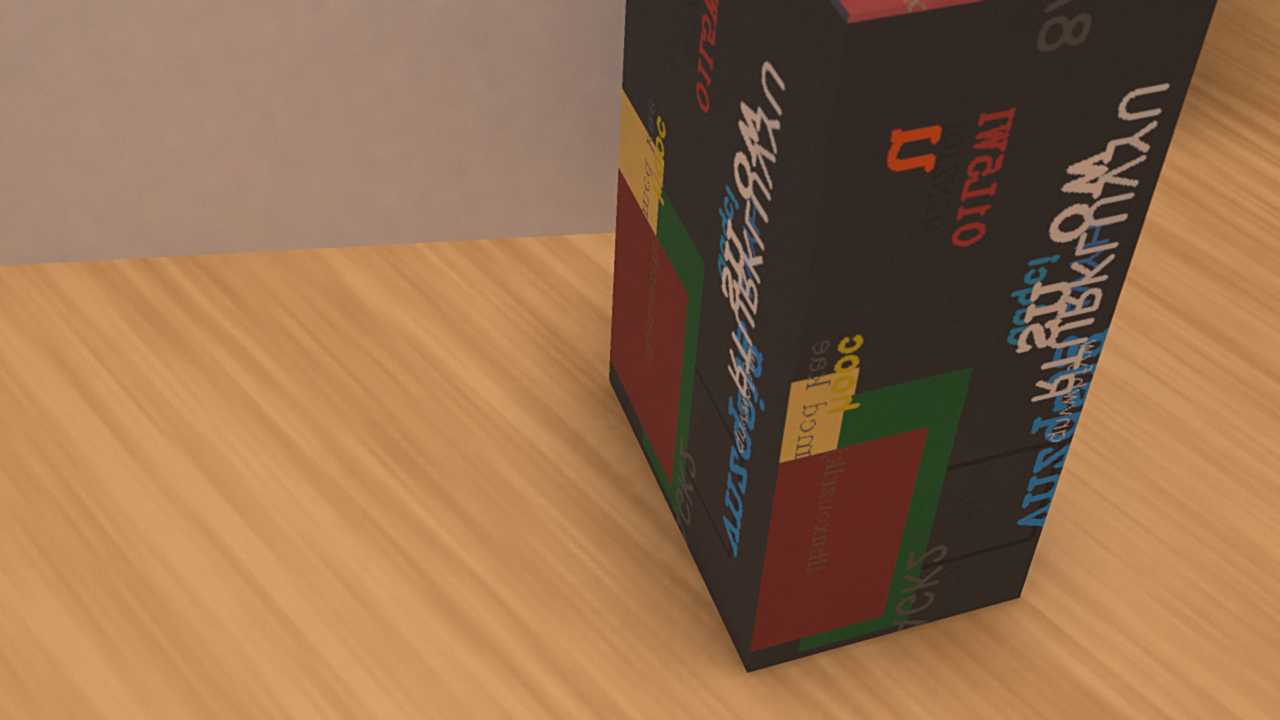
- Tell me the distance between point <740, 475> and point <466, 664>. (in m) Number only.
= 0.074
- camera to point <1028, 117> distance pls
(in m) Number only.
= 0.271
- Estimate depth: point <870, 571>. (in m) Number only.
= 0.348
- Give me the depth of point <604, 321>. (in m) Number only.
= 0.435
- depth from camera for point <740, 475>
(in m) Number only.
= 0.335
- the depth at point <466, 664>? (in m) Number only.
= 0.358
